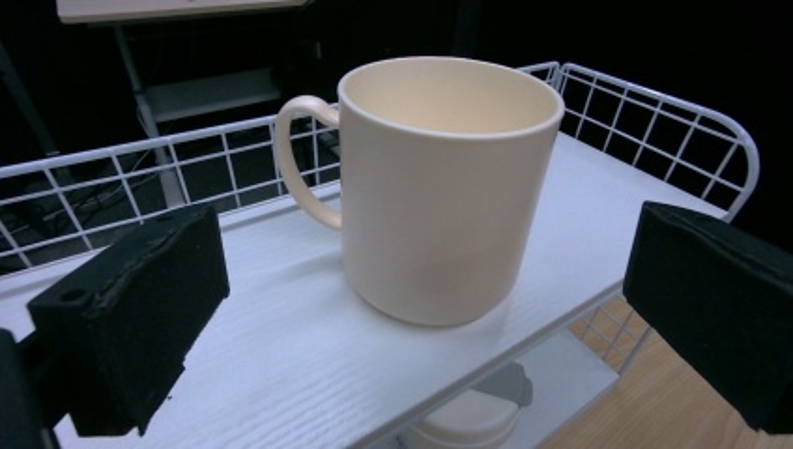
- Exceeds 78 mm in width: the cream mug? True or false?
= True.
